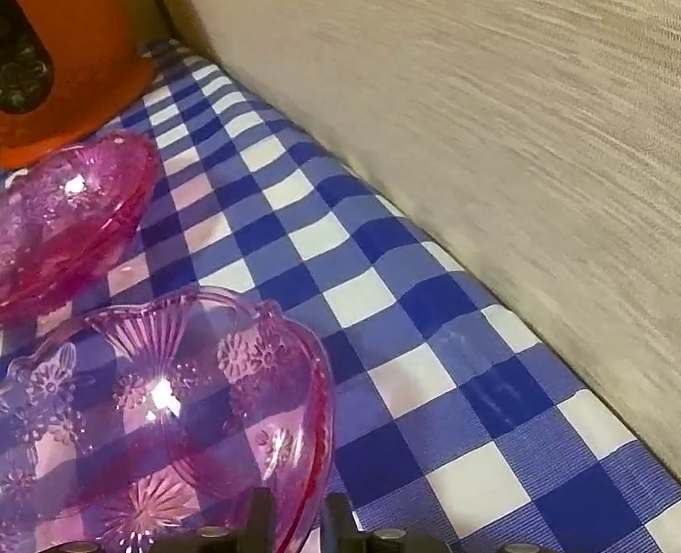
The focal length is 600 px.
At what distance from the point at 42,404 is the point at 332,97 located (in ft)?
0.745

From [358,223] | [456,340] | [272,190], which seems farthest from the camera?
[272,190]

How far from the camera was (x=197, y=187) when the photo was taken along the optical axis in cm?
40.7

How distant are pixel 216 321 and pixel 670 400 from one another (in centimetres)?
16.2

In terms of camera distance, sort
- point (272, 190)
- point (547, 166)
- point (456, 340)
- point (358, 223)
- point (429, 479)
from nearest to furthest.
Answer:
1. point (547, 166)
2. point (429, 479)
3. point (456, 340)
4. point (358, 223)
5. point (272, 190)

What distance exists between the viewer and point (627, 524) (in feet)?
0.560

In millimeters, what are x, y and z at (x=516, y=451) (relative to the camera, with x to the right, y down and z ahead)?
(63, 60, 202)

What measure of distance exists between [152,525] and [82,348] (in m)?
0.084

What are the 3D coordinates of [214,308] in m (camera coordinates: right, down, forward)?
(-0.047, 0.011, 0.223)

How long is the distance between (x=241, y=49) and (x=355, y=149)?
19.6cm

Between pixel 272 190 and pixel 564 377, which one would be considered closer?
pixel 564 377

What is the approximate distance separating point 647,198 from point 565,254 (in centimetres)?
5.6

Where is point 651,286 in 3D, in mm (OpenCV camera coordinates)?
(91, 0, 161)

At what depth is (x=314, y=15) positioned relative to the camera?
0.978ft

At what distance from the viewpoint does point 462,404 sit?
22.3cm

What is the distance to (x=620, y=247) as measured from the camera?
167 mm

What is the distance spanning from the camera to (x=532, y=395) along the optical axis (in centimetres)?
21.7

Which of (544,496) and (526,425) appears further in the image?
(526,425)

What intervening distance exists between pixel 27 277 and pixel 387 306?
269 millimetres

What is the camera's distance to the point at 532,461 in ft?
0.649

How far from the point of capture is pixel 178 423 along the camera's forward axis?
21.7 centimetres

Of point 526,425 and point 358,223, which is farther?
point 358,223

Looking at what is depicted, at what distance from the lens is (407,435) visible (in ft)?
0.724
